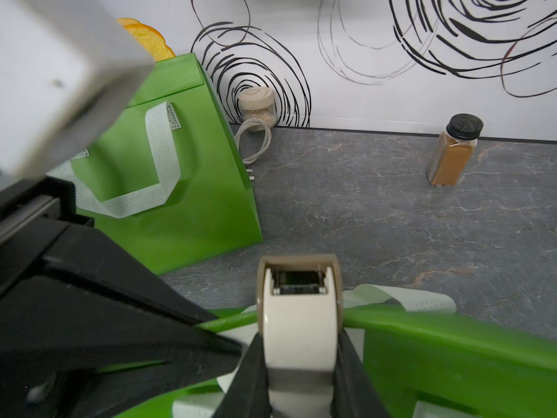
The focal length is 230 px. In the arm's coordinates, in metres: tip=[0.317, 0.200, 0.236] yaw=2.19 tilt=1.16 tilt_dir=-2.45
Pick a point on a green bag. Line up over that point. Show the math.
Green bag: at (205, 222)
Spot straight below the gripper: (300, 341)
Error right in the picture ≈ -0.154 m
Error up in the picture ≈ 0.168 m
Picture right, in the arm's axes = (cos(yaw), sin(yaw)) = (cos(2.19), sin(2.19)) = (-0.580, 0.814)
Picture up, in the arm's axes = (-sin(yaw), cos(yaw)) = (-0.814, -0.580)
Move = error right * picture right + error up * picture up = -0.154 * (-0.580, 0.814) + 0.168 * (-0.814, -0.580) = (-0.047, -0.223) m
New position = tip + move = (0.317, 0.200) + (-0.047, -0.223) = (0.270, -0.023) m
Length of the move = sqrt((-0.047)^2 + (-0.223)^2) = 0.228 m
Lined up already (within 0.02 m)? 0.228 >= 0.02, so no
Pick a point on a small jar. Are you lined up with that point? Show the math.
Small jar: at (457, 140)
Spot straight below the gripper: (300, 341)
Error right in the picture ≈ 0.209 m
Error up in the picture ≈ 0.267 m
Picture right, in the arm's axes = (cos(yaw), sin(yaw)) = (cos(2.19), sin(2.19)) = (-0.580, 0.814)
Picture up, in the arm's axes = (-sin(yaw), cos(yaw)) = (-0.814, -0.580)
Move = error right * picture right + error up * picture up = 0.209 * (-0.580, 0.814) + 0.267 * (-0.814, -0.580) = (-0.339, 0.015) m
New position = tip + move = (0.317, 0.200) + (-0.339, 0.015) = (-0.022, 0.215) m
Length of the move = sqrt((-0.339)^2 + 0.015^2) = 0.339 m
Lined up (within 0.02 m)? 0.339 >= 0.02, so no
